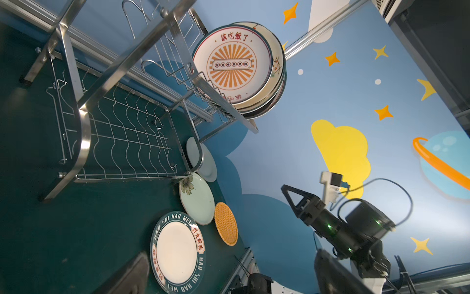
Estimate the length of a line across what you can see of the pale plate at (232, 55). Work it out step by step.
True size ≈ 16.9 cm
Opposite edges: (211, 31), (261, 89)
Size in pixels = √((261 − 211)² + (89 − 31)²) = 77 px
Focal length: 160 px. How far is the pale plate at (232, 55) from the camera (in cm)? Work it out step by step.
Depth = focal length × true size ÷ size in pixels = 160 × 16.9 ÷ 77 = 35.1 cm
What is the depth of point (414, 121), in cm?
63.0
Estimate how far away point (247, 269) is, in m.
0.725
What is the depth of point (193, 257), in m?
0.481
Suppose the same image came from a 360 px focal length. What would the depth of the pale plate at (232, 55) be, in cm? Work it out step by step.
Depth = focal length × true size ÷ size in pixels = 360 × 16.9 ÷ 77 = 79.0 cm
